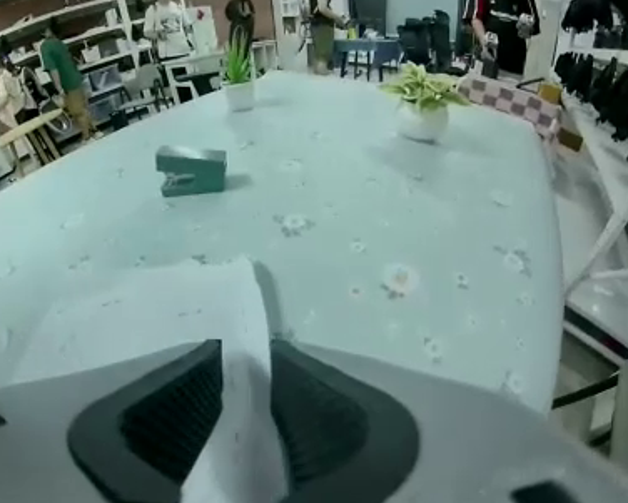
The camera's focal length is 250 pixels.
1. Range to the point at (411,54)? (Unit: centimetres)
That's 300.2 centimetres.
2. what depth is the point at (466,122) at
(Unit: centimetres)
34.4 centimetres from the camera.
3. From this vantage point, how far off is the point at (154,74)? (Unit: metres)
Somewhere near 1.988 metres.
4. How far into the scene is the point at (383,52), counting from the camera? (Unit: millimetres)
I'd estimate 2576 millimetres.
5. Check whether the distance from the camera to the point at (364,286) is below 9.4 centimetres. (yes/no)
No.
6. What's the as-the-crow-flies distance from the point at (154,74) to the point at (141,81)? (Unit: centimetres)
19.6 centimetres
